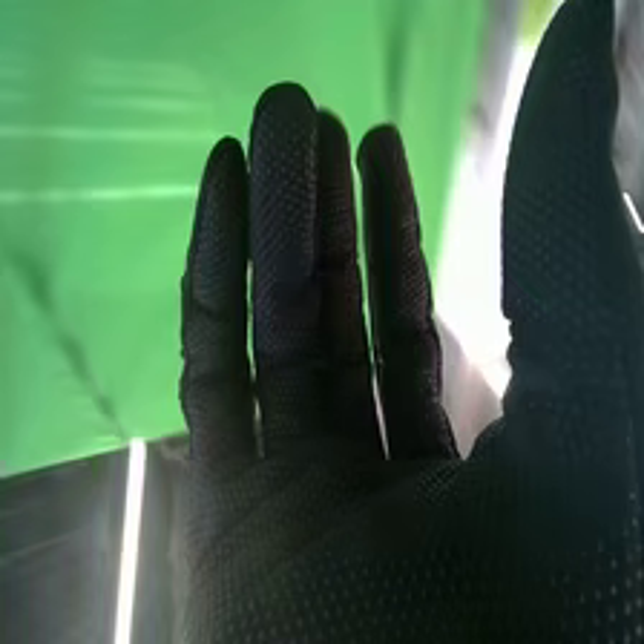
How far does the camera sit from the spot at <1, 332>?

Approximately 947 mm.

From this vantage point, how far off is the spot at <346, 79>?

Approximately 1074 mm.

